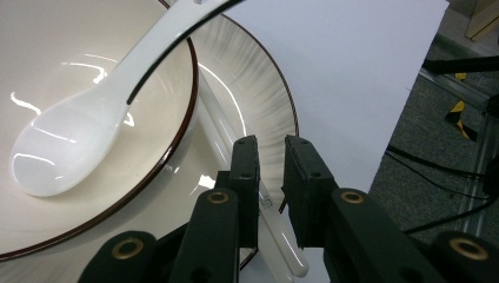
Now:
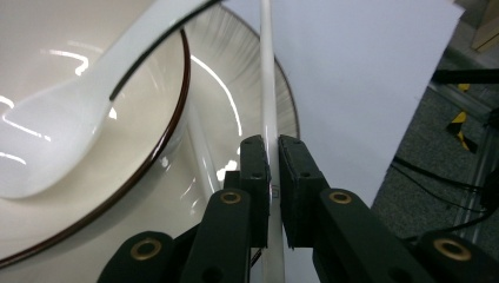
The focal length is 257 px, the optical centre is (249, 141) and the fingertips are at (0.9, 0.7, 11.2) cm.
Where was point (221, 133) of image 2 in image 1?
[226, 130]
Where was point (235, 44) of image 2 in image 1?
[234, 47]
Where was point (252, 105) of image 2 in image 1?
[253, 103]
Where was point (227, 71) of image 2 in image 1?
[228, 72]
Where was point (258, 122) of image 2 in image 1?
[258, 119]
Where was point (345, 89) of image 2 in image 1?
[339, 84]
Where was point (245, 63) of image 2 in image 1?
[244, 64]
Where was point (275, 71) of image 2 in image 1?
[273, 69]
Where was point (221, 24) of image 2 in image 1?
[221, 29]
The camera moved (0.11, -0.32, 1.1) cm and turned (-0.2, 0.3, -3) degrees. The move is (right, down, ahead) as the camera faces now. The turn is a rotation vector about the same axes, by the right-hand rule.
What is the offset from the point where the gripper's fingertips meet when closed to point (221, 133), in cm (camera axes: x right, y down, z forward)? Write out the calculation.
In image 1: (226, 130)
Lens distortion: small
With the camera's turn undone = (226, 130) rotated by (0.2, -0.3, 3) degrees = (225, 128)
Shift in y = 128 − 133 = -5 px, too small to triangulate
Depth ≈ 14.3 cm
Right of the camera = (x − centre x) × depth / focal length = (221 − 249) × 14.3 / 257 = -1.6 cm
Down from the camera = (y − centre y) × depth / focal length = (133 − 141) × 14.3 / 257 = -0.4 cm
From the fingertips = (right, down, depth) − fingertips = (-1.6, -0.4, 14.3) − (0.9, 0.7, 11.2) = (-2.5, -1.1, 3.1) cm
Between the fingers? no
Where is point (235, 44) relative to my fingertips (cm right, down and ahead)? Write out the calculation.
In image 1: (234, 47)
Lens distortion: small
With the camera's turn undone = (234, 47) rotated by (0.2, -0.3, 3) degrees = (238, 45)
Shift in x = 238 − 235 = 3 px, too small to triangulate
Depth ≈ 14.4 cm
Right of the camera = (x − centre x) × depth / focal length = (235 − 249) × 14.4 / 257 = -0.8 cm
Down from the camera = (y − centre y) × depth / focal length = (44 − 141) × 14.4 / 257 = -5.4 cm
From the fingertips = (right, down, depth) − fingertips = (-0.8, -5.4, 14.4) − (0.9, 0.7, 11.2) = (-1.7, -6.1, 3.2) cm
Between the fingers? no
